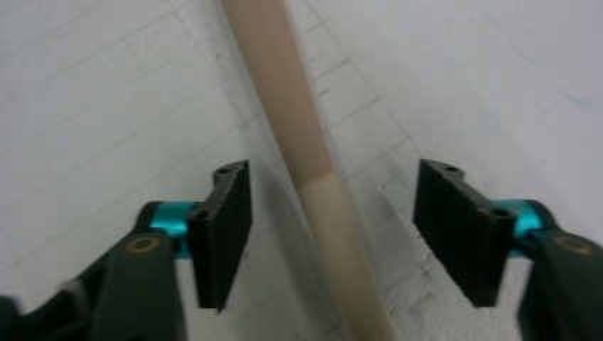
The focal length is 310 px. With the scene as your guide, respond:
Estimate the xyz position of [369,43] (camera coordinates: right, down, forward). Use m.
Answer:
(0.027, -0.051, 0.122)

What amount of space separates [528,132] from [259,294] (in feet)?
0.375

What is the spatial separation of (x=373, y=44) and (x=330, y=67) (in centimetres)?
2.0

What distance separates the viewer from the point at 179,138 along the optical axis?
0.378 feet

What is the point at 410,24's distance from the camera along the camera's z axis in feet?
0.404

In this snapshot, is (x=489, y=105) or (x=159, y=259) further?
(x=489, y=105)

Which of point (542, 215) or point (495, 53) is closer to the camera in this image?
point (542, 215)

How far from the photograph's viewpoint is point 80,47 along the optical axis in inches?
4.76

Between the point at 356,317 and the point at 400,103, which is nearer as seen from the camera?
the point at 356,317

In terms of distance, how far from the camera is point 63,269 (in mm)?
104

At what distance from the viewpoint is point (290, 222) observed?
0.110 meters

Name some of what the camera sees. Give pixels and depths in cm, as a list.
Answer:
- white gridded worktop (107,107): 11.6 cm
- tan wooden handle (299,142): 11.1 cm

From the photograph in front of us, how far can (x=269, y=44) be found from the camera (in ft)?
0.387

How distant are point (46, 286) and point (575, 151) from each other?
0.192 meters

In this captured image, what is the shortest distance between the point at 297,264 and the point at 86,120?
95 millimetres

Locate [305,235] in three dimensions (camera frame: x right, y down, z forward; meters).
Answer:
(0.002, 0.023, 0.109)

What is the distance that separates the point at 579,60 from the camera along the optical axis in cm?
11.9

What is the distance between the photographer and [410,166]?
0.113m
